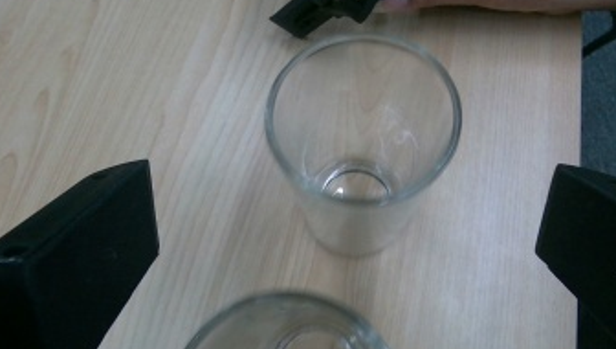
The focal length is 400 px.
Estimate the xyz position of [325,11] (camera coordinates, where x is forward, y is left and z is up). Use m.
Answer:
(0.236, -0.010, 0.097)

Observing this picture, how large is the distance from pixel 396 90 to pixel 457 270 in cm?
10.8

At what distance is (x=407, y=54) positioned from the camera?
14.1 cm

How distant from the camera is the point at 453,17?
0.880ft

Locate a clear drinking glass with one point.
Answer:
(363, 140)

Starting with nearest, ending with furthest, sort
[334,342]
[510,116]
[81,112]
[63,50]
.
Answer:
[334,342], [510,116], [81,112], [63,50]

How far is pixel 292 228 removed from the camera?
0.229 meters

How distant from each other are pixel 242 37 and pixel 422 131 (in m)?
0.166

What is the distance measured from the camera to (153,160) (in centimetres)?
25.3

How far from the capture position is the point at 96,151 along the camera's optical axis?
0.851ft

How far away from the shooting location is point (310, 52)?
0.143 meters

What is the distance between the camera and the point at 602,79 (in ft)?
2.924

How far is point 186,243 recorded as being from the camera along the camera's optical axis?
23.3 cm

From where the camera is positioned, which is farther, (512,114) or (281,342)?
(512,114)

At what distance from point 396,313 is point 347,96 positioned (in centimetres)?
11.5

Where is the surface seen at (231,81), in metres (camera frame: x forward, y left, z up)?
(0.268, 0.051, 0.063)

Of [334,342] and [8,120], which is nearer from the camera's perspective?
[334,342]

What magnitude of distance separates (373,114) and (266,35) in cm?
13.1
